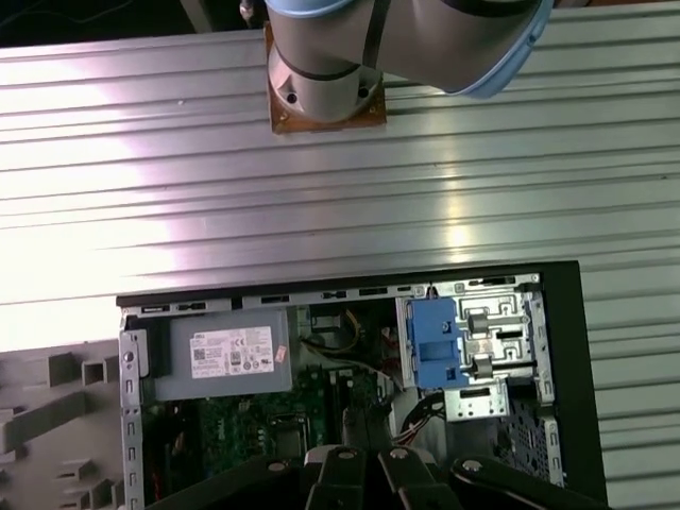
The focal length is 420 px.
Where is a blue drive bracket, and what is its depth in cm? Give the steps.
Location: (436, 334)
Edge pixels: (429, 299), (443, 386)
Apparent size = sqrt((443 - 429)^2 + (386 - 299)^2) = 88 px
True size: about 8.1 cm
Distance from the camera = focal length * true size / apparent size = 420 * 8.1 / 88 = 38.7 cm
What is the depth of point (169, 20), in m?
1.45
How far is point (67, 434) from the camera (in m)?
0.54
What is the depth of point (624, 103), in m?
0.59
